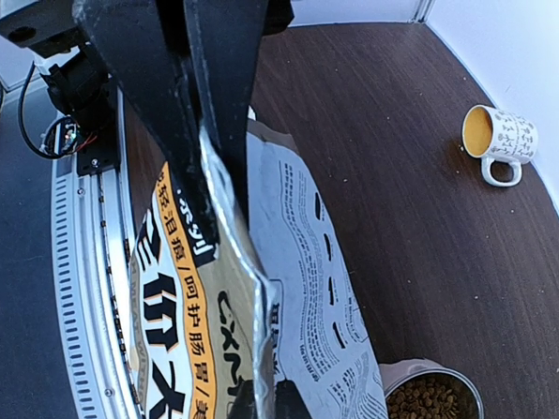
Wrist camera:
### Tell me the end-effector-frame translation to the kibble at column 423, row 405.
Right by 16.5 centimeters; down by 19.6 centimeters; forward by 10.6 centimeters.

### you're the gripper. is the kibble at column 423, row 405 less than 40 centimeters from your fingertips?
Yep.

